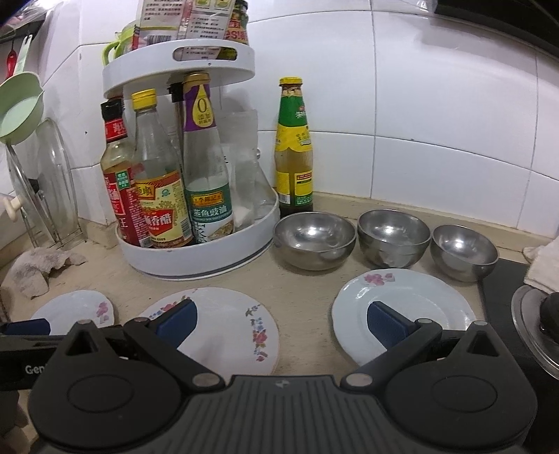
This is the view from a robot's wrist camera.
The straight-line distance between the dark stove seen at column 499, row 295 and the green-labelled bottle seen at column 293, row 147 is 399 mm.
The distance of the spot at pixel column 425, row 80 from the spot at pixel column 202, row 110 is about 362 mm.
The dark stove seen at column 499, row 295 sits 269 mm from the camera.
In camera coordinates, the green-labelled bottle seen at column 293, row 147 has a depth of 408 mm.
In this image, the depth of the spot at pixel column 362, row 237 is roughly 337 mm.
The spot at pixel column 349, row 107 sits 411 mm from the camera.
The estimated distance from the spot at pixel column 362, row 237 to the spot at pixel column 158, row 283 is 294 mm.
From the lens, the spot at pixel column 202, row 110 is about 275 mm away.
